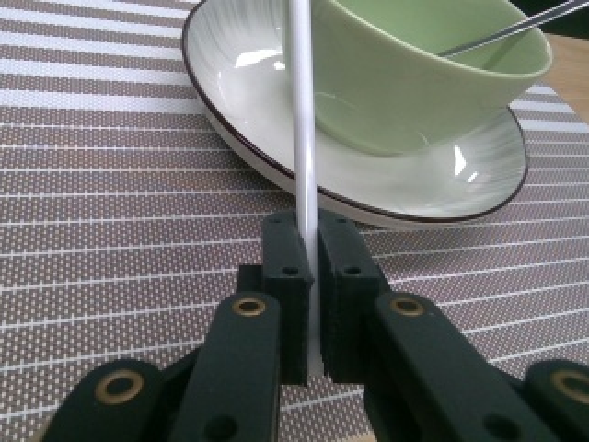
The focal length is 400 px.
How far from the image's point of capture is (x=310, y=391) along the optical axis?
0.437 ft

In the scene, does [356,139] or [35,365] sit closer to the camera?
[35,365]

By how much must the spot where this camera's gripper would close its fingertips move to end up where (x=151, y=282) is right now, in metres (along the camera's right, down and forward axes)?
(-0.051, 0.014, 0.023)

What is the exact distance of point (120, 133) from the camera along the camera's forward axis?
17.2cm

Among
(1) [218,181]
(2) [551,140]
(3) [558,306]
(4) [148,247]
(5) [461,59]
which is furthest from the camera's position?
(2) [551,140]

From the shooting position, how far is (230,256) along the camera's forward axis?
15.3 centimetres

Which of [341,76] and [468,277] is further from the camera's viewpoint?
[468,277]

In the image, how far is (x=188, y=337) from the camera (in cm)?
13.0

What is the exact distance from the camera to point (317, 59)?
0.159m

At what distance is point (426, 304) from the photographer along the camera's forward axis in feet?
0.245

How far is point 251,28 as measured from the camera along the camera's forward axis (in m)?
0.227

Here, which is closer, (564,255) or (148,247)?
(148,247)

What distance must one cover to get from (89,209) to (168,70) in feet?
0.323

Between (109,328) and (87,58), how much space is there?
145mm

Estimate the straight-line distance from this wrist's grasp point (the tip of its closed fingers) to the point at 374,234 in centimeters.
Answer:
7.8

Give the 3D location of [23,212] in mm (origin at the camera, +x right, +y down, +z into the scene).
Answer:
(-98, -3, 136)

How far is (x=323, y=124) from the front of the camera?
0.190 m

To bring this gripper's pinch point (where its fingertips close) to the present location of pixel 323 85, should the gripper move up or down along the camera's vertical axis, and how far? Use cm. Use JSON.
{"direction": "up", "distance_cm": 6.4}

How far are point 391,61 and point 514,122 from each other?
0.118 meters

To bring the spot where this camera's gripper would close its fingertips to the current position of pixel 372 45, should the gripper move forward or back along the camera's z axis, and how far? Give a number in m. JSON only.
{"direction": "forward", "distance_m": 0.026}

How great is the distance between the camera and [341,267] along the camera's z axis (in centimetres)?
8.0

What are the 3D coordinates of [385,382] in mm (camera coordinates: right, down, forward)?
(16, 29, 73)

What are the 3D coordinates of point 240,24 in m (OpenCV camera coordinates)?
(-0.031, -0.109, 0.220)

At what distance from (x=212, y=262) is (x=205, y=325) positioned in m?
0.025

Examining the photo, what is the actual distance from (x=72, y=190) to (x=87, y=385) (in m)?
0.115

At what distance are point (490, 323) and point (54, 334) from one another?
167 mm

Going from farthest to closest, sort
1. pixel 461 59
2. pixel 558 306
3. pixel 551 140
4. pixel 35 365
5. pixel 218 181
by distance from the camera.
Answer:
pixel 551 140 → pixel 461 59 → pixel 558 306 → pixel 218 181 → pixel 35 365
